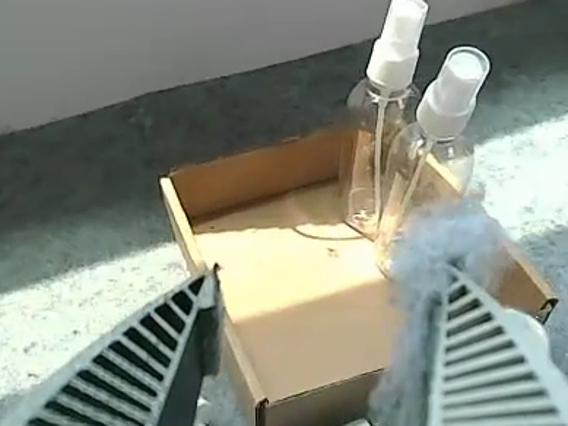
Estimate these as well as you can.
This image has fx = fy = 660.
In this picture, how far from the camera is the spot at (156, 221)?
1: 10.7 cm 2: 79.4 cm 3: 20.9 cm 4: 40.7 cm
4
which is nearer, the spot at (256, 302) or the spot at (243, 13)
1: the spot at (256, 302) 2: the spot at (243, 13)
1
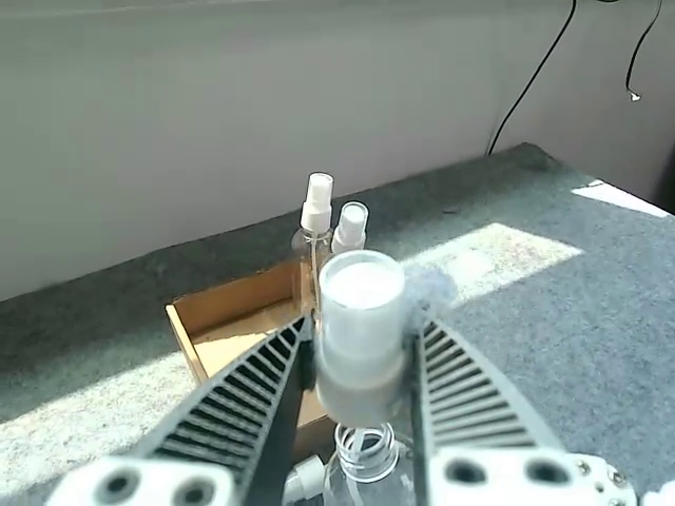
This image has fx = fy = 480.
In this picture, how far from the camera is the spot at (637, 270)?
1: 72.0 cm 2: 51.0 cm
2
which is nearer, the spot at (525, 197) or the spot at (275, 90)
1: the spot at (525, 197) 2: the spot at (275, 90)
2
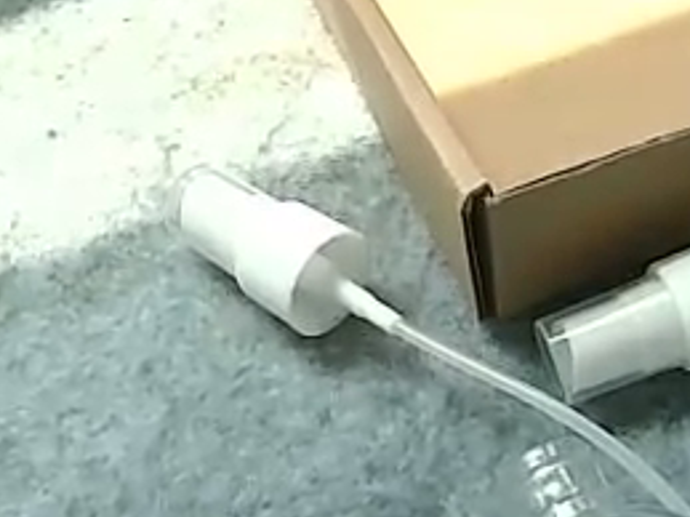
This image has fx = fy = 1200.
In this picture, how far from the camera is the spot at (334, 499)?
1: 22.8 cm 2: 40.5 cm 3: 12.8 cm 4: 72.1 cm
1
